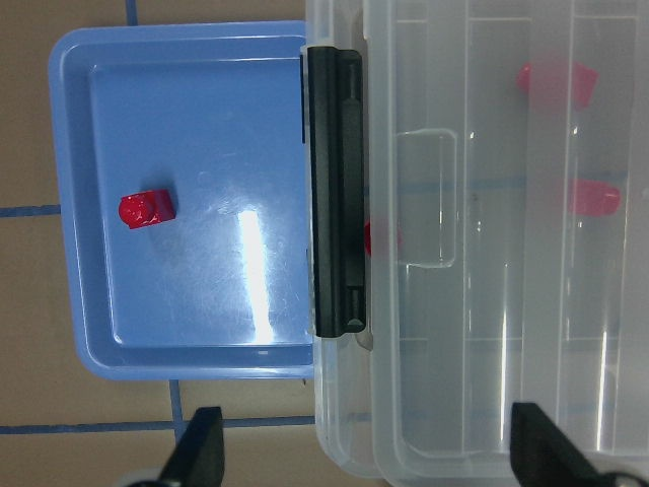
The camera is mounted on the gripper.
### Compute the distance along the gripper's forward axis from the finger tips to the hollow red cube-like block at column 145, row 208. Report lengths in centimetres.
26.8 centimetres.

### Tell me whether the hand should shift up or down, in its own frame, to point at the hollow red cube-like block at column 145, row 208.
Up.

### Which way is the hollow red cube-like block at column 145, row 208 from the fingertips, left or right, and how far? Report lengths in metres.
Left 0.177 metres.

